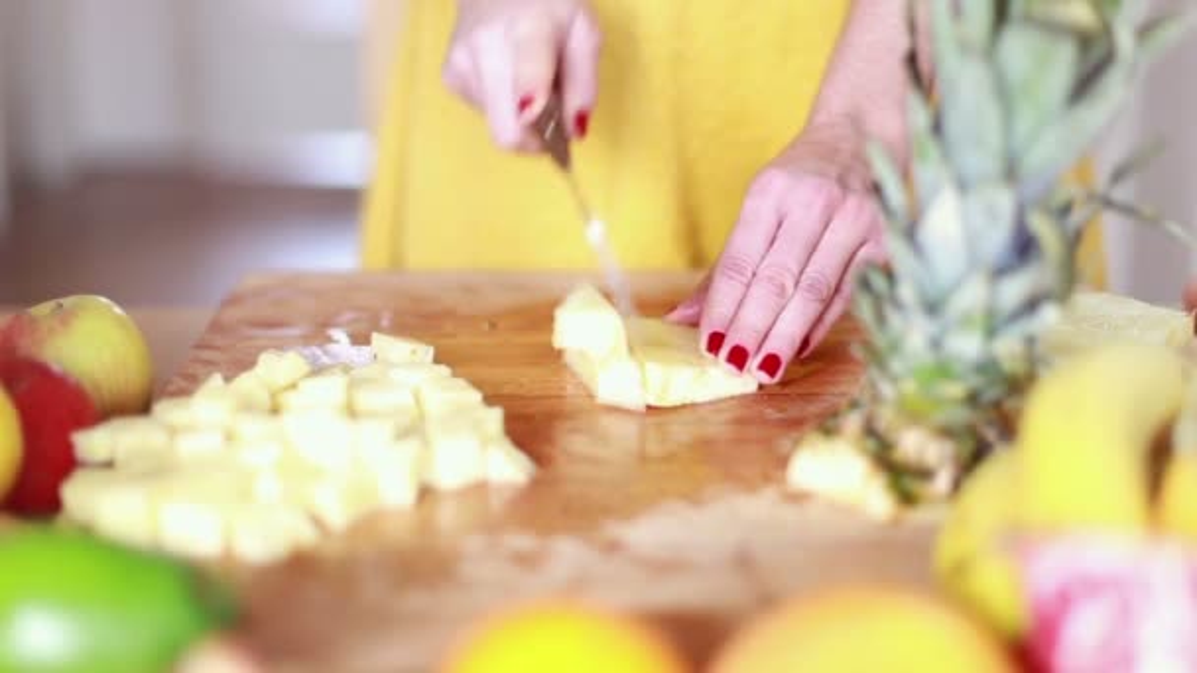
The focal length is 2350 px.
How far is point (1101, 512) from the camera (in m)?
0.948
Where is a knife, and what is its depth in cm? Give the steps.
Location: (589, 219)
Edge pixels: (546, 103), (630, 341)
Span in pixels = √((630 - 546)² + (341 - 103)²) = 252 px
True span ≈ 15.5 cm
Depth = focal length · true span / span in pixels = 2350 · 15.5 / 252 = 144.5 cm
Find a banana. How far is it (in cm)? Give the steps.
Location: (1095, 439)
Edge pixels: (1044, 532), (1146, 345)
Span in pixels = √((1146 - 1044)² + (532 - 345)²) = 213 px
True span ≈ 8.9 cm
Depth = focal length · true span / span in pixels = 2350 · 8.9 / 213 = 98.2 cm
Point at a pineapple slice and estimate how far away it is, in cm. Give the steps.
Location: (642, 365)
Edge pixels: (554, 325), (751, 392)
Span in pixels = √((751 - 554)² + (392 - 325)²) = 208 px
True span ≈ 11.9 cm
Depth = focal length · true span / span in pixels = 2350 · 11.9 / 208 = 134.4 cm
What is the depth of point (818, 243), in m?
1.412
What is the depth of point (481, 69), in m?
1.388
